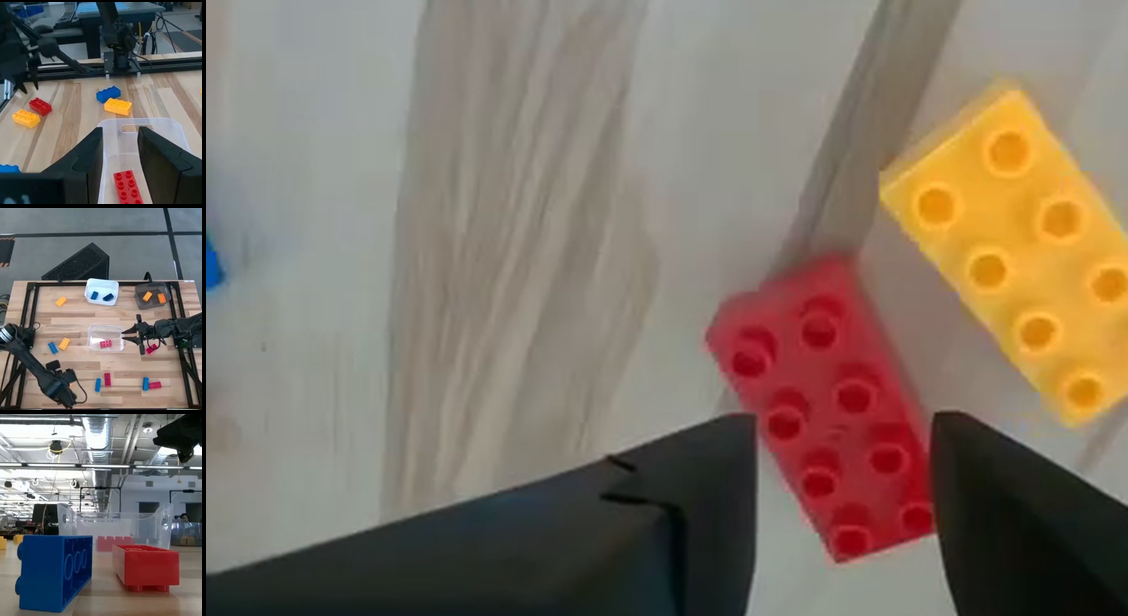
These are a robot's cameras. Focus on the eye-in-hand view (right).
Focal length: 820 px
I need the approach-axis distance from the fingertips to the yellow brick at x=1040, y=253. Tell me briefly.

Looks like 6.0 cm.

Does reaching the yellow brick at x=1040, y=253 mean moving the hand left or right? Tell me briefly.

Going by the photo, right.

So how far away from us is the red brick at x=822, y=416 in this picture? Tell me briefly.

Approximately 17.5 cm.

